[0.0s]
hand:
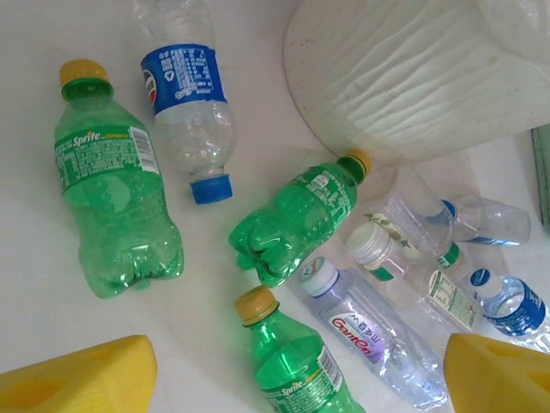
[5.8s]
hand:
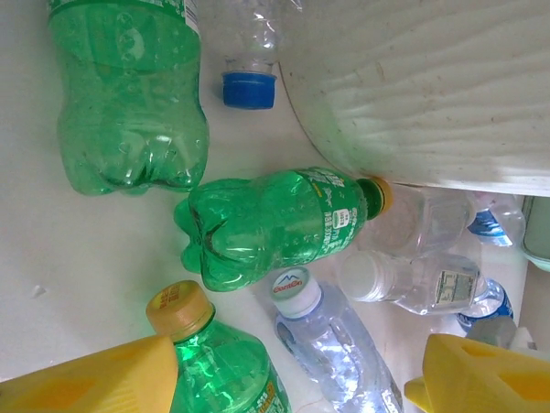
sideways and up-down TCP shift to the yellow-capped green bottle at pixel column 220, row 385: Left by 3.9 cm / down by 8.3 cm.
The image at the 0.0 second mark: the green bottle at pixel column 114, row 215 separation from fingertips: 16.5 cm.
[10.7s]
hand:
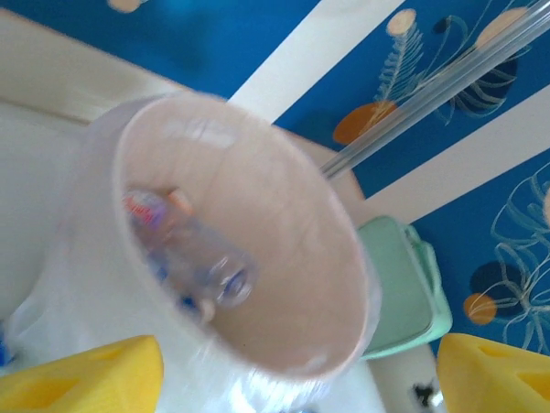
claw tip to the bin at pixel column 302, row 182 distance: 32.7 cm.
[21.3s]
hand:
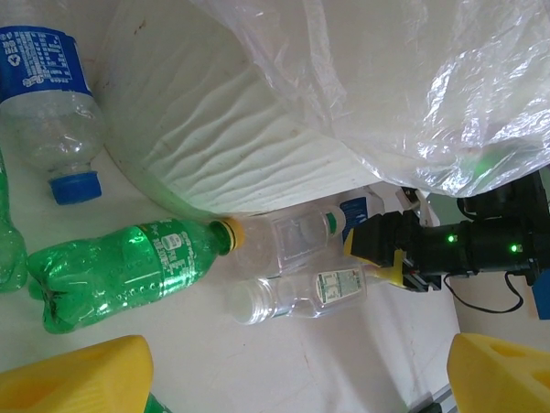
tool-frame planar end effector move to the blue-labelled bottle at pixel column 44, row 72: Left by 16.3 cm / up by 5.8 cm.
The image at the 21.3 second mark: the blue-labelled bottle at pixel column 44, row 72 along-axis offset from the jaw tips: 17.7 cm.
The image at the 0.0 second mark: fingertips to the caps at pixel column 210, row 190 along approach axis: 18.7 cm.
